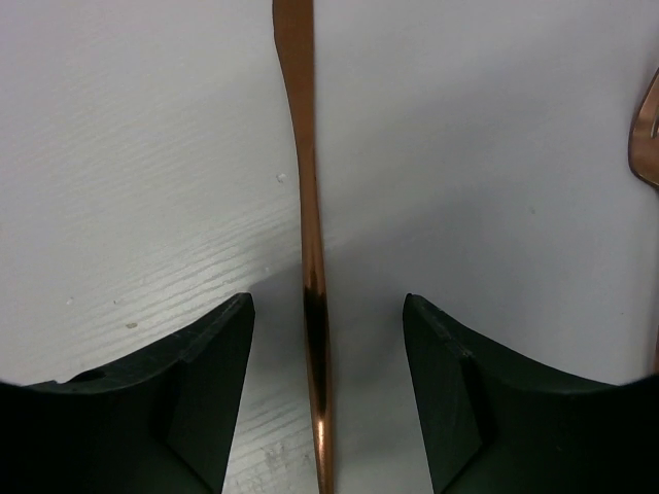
* **the slim copper-coloured utensil handle @ (307, 185) z distance from camera:** 146 mm
* **depth to the point at (614, 187):** 147 mm
* **line length the point at (614, 187) to the slim copper-coloured utensil handle @ (307, 185):** 112 mm
* **depth at the point at (37, 185):** 152 mm
* **lens-to-point at (590, 169) distance:** 147 mm
* **Euclidean the point at (545, 356)–the point at (523, 270):** 33 mm
* **camera-to-point at (523, 270) distance:** 148 mm
